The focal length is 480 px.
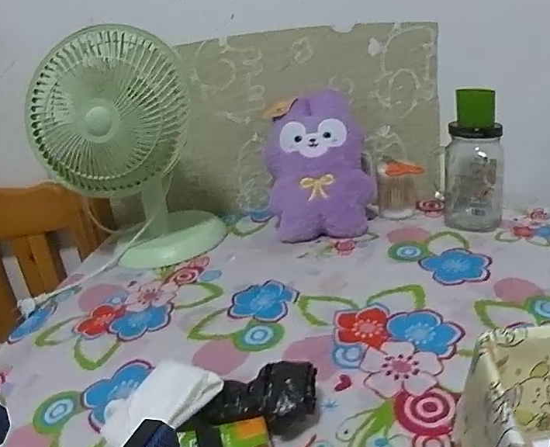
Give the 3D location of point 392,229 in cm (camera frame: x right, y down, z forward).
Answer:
(15.7, 0.7, 63.3)

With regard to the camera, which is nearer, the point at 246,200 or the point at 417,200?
the point at 417,200

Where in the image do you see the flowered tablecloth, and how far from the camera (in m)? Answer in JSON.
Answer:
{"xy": [368, 259], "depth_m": 0.559}

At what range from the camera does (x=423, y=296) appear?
0.46m

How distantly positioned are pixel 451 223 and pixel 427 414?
0.36 meters

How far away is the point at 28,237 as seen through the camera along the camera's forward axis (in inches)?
32.62

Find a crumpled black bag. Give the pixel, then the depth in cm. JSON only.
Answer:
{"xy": [275, 391], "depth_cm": 30.3}

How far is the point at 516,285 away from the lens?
1.491ft

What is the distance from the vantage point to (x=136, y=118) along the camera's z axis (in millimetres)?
532

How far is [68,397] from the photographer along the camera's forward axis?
1.290ft

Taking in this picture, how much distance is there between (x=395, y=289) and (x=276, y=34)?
42.7cm

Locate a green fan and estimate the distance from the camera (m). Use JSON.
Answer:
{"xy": [112, 127], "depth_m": 0.530}

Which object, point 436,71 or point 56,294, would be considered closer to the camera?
point 56,294

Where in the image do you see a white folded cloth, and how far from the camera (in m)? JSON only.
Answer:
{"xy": [170, 391], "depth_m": 0.319}

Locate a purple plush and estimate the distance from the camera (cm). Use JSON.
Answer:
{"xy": [321, 166], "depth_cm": 62.3}

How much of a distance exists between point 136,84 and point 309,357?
0.36 metres

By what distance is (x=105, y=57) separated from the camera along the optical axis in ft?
1.67

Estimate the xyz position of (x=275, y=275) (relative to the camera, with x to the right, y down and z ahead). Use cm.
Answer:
(0.0, 6.0, 55.9)

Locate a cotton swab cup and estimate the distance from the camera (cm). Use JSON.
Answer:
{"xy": [396, 189], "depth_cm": 65.3}

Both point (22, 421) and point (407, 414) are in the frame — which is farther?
point (22, 421)

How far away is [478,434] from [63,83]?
0.55 metres

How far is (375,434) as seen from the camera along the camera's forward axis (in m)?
0.30

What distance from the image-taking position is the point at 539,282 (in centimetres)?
45.0
